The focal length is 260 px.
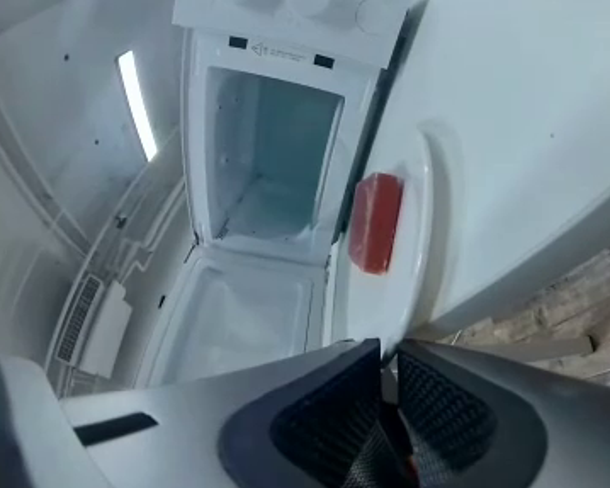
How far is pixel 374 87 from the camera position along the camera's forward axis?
0.260 meters

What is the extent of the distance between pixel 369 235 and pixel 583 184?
0.427 feet

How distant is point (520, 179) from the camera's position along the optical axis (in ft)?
0.176

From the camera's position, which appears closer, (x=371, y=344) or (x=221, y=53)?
(x=371, y=344)

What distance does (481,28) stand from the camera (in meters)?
0.081

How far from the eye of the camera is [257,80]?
1.543 feet

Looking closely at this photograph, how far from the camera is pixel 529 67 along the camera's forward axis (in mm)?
48

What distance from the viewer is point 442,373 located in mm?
73

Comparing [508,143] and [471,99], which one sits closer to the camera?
[508,143]

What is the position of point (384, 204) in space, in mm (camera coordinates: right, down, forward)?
(50, -25, 155)

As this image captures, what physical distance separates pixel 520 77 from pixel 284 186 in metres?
0.596

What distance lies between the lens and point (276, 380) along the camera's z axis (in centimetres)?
7.9

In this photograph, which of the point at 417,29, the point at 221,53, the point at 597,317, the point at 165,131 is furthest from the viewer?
the point at 165,131

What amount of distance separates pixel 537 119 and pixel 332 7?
9.44 inches

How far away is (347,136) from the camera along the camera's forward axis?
12.14 inches

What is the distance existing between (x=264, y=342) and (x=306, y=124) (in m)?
0.440

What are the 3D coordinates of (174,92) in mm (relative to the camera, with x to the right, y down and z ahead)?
(-2338, -2404, 3937)

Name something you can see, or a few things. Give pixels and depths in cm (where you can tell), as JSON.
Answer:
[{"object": "plate", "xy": [422, 249]}, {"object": "food", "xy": [376, 221], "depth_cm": 15.8}]
